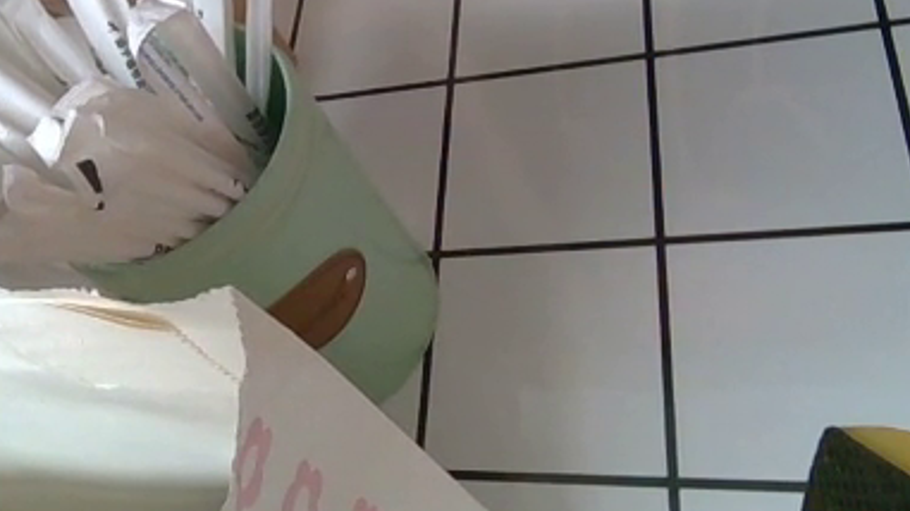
fingertip distance (the bag near (58, 423)) ... 17.0 cm
